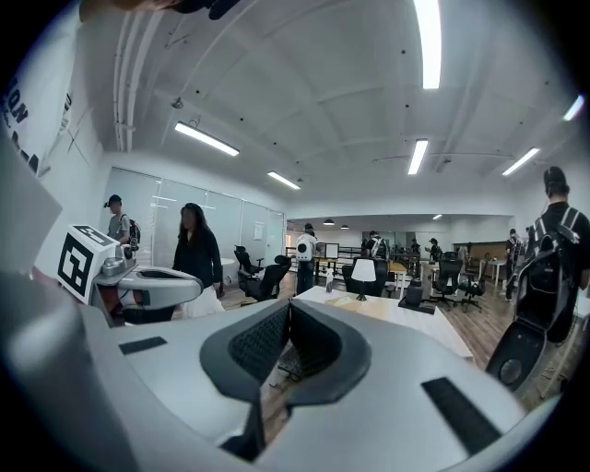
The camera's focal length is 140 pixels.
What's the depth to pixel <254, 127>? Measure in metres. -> about 2.68 m
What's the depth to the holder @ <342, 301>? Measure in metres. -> about 0.89 m
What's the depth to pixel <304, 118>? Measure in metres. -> about 2.43 m
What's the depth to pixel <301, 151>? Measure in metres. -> about 3.60 m
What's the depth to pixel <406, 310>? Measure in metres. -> about 0.83 m
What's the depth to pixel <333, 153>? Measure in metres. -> about 3.56 m
